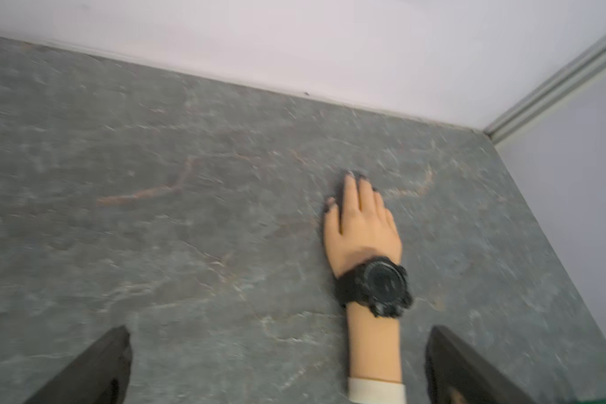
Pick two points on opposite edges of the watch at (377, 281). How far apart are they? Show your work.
Real size ≈ 5.0 cm
Edge pixels: (367, 307), (387, 257)
Size in the image = sqrt((387 - 367)^2 + (307 - 257)^2) = 54 px
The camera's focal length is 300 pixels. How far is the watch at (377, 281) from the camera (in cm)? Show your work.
Depth = focal length * real size / size in the image = 300 * 5.0 / 54 = 27.8 cm
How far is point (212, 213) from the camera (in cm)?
33.2
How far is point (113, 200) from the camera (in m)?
0.302
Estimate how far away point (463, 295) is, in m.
0.396
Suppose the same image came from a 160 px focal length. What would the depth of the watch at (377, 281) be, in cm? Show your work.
Depth = focal length * real size / size in the image = 160 * 5.0 / 54 = 14.8 cm
